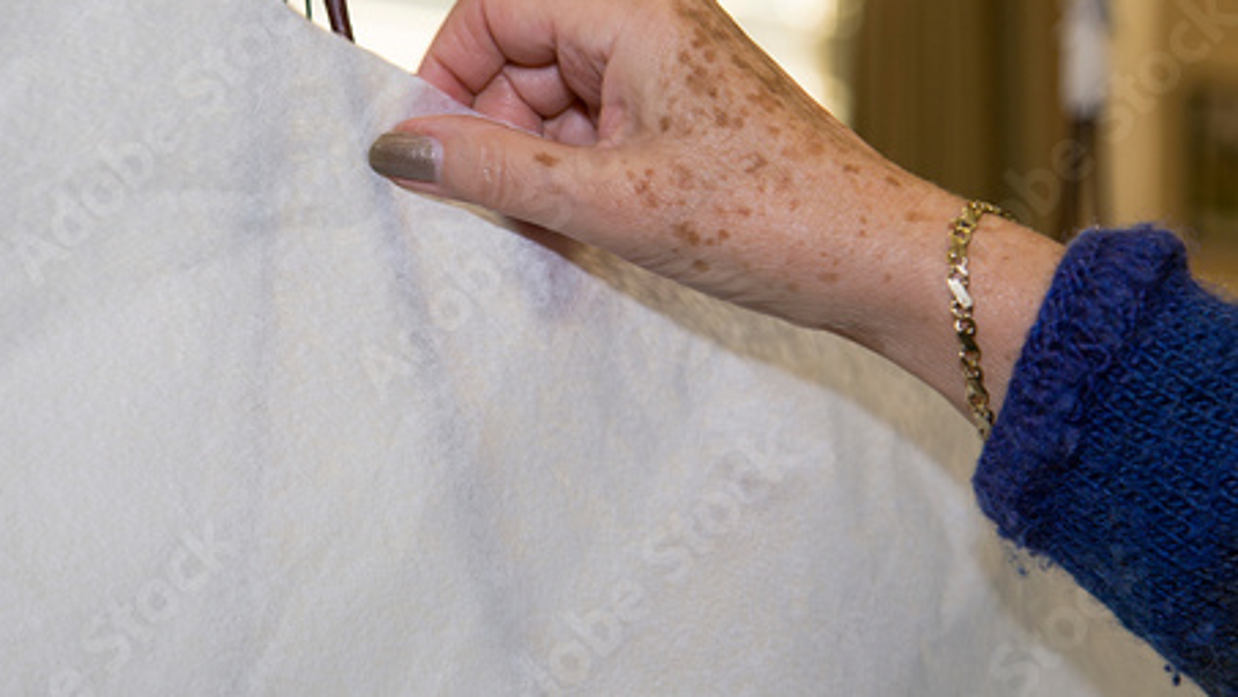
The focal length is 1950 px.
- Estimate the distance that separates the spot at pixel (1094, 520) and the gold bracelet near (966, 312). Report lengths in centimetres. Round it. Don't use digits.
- six centimetres
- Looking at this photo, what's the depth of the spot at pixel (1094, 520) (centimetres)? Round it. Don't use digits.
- fifty centimetres
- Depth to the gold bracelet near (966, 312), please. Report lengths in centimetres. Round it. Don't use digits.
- fifty-two centimetres
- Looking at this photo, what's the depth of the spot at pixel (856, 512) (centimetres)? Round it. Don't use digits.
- fifty-seven centimetres
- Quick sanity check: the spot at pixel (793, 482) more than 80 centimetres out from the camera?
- nope
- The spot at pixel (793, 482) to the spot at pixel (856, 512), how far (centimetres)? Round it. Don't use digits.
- two centimetres
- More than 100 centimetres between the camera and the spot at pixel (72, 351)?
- nope
